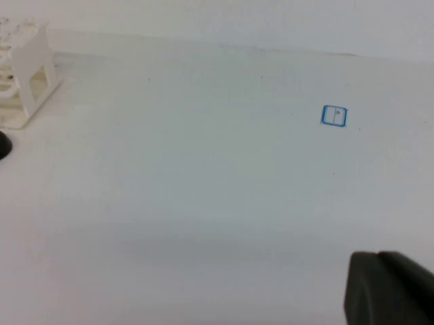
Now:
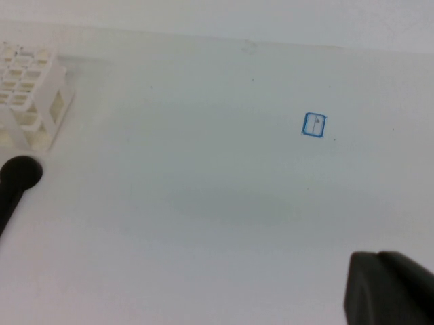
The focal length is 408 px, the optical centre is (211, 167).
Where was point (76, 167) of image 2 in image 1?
[54, 145]
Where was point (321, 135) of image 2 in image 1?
[343, 125]
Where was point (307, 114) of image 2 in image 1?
[325, 106]
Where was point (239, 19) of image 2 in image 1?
[245, 23]
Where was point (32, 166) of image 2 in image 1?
[2, 139]
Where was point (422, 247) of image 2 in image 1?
out of view
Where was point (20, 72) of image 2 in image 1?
[1, 37]
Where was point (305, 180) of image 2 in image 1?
[330, 165]
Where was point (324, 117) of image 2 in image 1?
[345, 109]
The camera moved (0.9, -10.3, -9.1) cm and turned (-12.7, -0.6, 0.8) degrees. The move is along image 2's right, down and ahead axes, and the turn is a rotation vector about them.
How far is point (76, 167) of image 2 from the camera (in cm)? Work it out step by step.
In image 1: (54, 145)
Lens distortion: small
With the camera's turn undone = (54, 145) rotated by (12.7, 0.6, -0.8) degrees = (52, 54)
Shift in y = 54 - 167 = -113 px
Pixels from centre = 54 - 167 = -113 px
Depth = (focal length * move down - pixels from centre * move ahead) / shift = (408 * (-10.3) - (-113) * (-9.1)) / (-113) = (-4202.4 - 1028.3) / (-113) = -5230.7 / (-113) = 46.3 cm
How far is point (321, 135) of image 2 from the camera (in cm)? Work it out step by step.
In image 1: (343, 125)
Lens distortion: small
With the camera's turn undone = (343, 125) rotated by (12.7, 0.6, -0.8) degrees = (353, 28)
Shift in y = 28 - 135 = -107 px
Pixels from centre = 28 - 167 = -139 px
Depth = (focal length * move down - pixels from centre * move ahead) / shift = (408 * (-10.3) - (-139) * (-9.1)) / (-107) = (-4202.4 - 1264.9) / (-107) = -5467.3 / (-107) = 51.1 cm
